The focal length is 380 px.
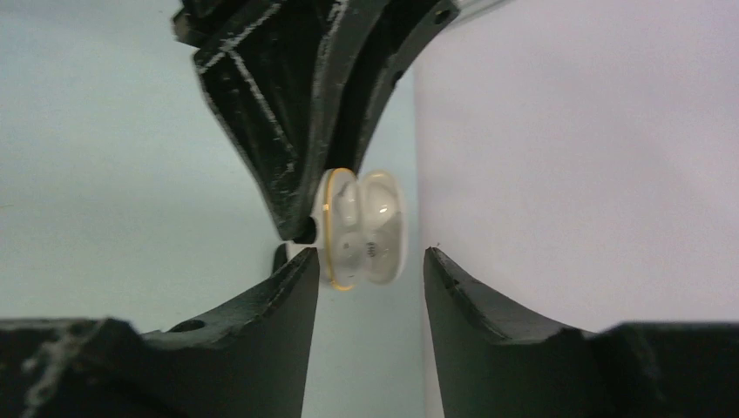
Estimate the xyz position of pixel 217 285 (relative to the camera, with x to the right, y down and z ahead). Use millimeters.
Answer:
(-189, 91, 454)

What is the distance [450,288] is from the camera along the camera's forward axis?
0.10m

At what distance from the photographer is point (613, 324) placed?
1.854 feet

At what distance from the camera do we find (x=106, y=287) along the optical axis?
369 millimetres

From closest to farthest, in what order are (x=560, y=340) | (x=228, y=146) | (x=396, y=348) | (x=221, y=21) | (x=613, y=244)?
(x=560, y=340), (x=221, y=21), (x=228, y=146), (x=613, y=244), (x=396, y=348)

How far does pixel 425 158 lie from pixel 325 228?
2.185 feet

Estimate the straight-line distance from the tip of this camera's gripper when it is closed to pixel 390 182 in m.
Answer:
0.04

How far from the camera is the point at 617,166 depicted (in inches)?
22.77

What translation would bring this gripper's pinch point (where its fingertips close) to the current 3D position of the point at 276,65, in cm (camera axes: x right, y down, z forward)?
(-3.8, -7.6, 0.2)

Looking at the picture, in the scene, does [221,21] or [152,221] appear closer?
[221,21]

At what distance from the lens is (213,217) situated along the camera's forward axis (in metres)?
0.46

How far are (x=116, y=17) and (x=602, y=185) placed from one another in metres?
0.69

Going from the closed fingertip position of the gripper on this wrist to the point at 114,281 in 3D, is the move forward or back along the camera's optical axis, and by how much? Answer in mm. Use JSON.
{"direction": "forward", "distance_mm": 225}

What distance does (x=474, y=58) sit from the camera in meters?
0.75

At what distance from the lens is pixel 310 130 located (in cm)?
14.6

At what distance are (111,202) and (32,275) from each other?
0.09m

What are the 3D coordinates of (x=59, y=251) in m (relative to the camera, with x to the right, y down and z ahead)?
(-0.292, 0.038, 0.346)

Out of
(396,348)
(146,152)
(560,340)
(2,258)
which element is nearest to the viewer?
(560,340)

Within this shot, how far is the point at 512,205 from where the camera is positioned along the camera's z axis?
2.215ft

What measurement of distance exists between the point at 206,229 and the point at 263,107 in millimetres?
343

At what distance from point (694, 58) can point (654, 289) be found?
33.5 cm

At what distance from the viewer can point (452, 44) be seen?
2.560ft

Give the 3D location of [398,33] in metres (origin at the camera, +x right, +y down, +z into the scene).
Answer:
(0.011, -0.075, 0.159)

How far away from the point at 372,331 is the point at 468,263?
0.22m

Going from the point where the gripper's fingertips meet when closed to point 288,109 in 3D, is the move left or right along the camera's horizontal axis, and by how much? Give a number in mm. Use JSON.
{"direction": "left", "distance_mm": 34}

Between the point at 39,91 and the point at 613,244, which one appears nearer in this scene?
the point at 39,91

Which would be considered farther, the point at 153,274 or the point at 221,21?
the point at 153,274
